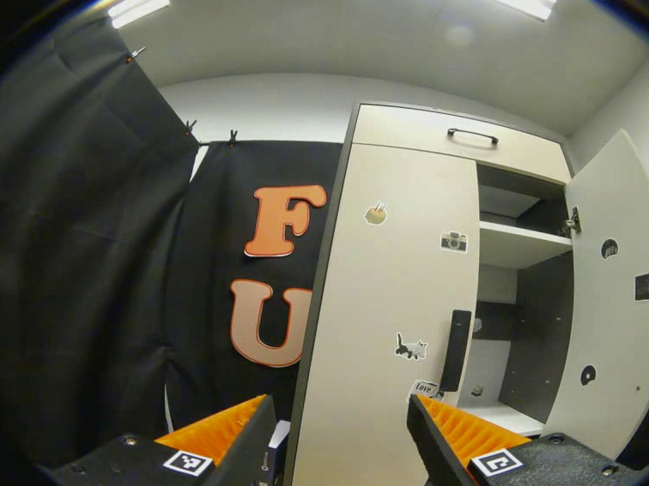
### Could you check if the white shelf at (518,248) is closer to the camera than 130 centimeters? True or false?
true

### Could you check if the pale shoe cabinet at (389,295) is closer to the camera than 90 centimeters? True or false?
true

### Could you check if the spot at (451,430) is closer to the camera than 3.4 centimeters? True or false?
false

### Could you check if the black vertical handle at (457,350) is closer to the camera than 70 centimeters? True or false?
true

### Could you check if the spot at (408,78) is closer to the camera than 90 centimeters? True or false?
false

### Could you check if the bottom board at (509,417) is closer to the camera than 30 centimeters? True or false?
false

